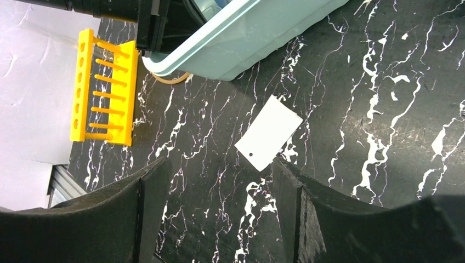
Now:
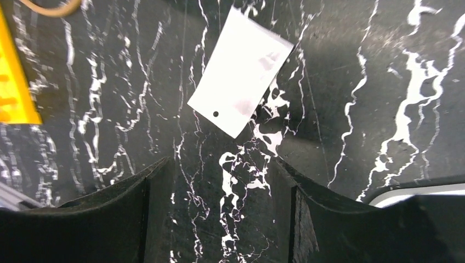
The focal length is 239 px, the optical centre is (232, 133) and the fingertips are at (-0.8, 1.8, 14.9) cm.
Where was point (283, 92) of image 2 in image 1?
[294, 146]
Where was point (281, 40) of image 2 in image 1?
[297, 116]
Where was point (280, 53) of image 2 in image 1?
[295, 123]
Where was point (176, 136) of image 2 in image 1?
[221, 166]
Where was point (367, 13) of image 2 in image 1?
[345, 109]
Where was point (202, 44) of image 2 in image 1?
[251, 111]
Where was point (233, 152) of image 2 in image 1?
[257, 182]
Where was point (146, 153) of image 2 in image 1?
[197, 176]
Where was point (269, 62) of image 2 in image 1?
[288, 127]
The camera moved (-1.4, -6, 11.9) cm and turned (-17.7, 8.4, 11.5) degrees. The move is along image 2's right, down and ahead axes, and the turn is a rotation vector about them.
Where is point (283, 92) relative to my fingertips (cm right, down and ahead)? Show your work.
Same point in image 1: (294, 146)
Lens distortion: small
Corrected for the turn = (294, 146) rotated by (17.7, -8.4, -11.5) degrees = (253, 62)
Disparity in x = 253 - 283 = -30 px
Pixels from centre = 253 - 232 = 21 px
Depth = (focal length * move right - pixels from centre * move ahead) / disparity = (239 * (-1.4) - 21 * 11.9) / (-30) = (-334.6 - 249.9) / (-30) = -584.5 / (-30) = 19.5 cm
Right of the camera = (x - centre x) * depth / focal length = (283 - 232) * 19.5 / 239 = 4.2 cm
Down from the camera = (y - centre y) * depth / focal length = (92 - 133) * 19.5 / 239 = -3.3 cm
Offset = (right, down, depth) - fingertips = (4.2, -3.3, 19.5) - (-0.8, 1.8, 14.9) = (5.0, -5.1, 4.6) cm
Would the fingertips close on that exact spot? no
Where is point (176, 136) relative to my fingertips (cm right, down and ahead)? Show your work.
Same point in image 1: (221, 166)
Lens distortion: small
Corrected for the turn = (221, 166) rotated by (17.7, -8.4, -11.5) degrees = (185, 97)
Disparity in y = 97 - 136 = -39 px
Pixels from centre = 97 - 133 = -36 px
Depth = (focal length * move down - pixels from centre * move ahead) / disparity = (239 * (-6) - (-36) * 11.9) / (-39) = (-1434 - (-428.4)) / (-39) = -1005.6 / (-39) = 25.8 cm
Right of the camera = (x - centre x) * depth / focal length = (176 - 232) * 25.8 / 239 = -6.0 cm
Down from the camera = (y - centre y) * depth / focal length = (136 - 133) * 25.8 / 239 = 0.3 cm
Offset = (right, down, depth) - fingertips = (-6.0, 0.3, 25.8) - (-0.8, 1.8, 14.9) = (-5.2, -1.5, 10.9) cm
Would the fingertips close on that exact spot? no
